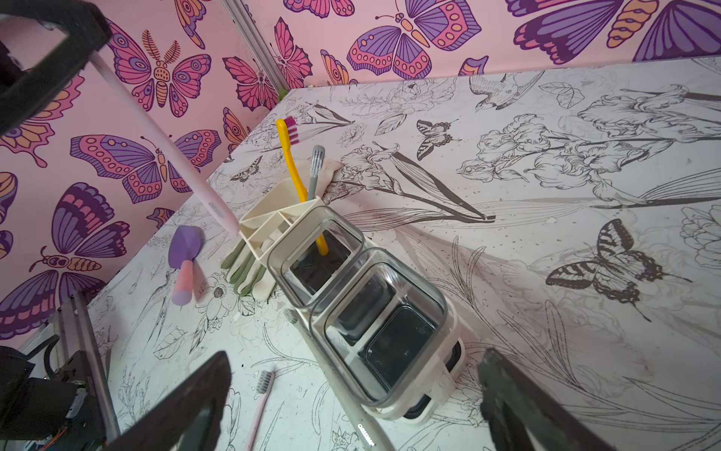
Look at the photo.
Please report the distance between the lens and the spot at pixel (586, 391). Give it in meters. 0.187 metres.
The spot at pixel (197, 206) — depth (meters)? 0.579 metres.
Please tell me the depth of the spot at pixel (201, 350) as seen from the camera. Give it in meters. 0.345 metres.
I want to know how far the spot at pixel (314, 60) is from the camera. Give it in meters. 0.689 metres.
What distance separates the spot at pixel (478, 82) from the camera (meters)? 0.441 metres.
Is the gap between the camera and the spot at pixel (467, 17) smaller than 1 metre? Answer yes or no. Yes.
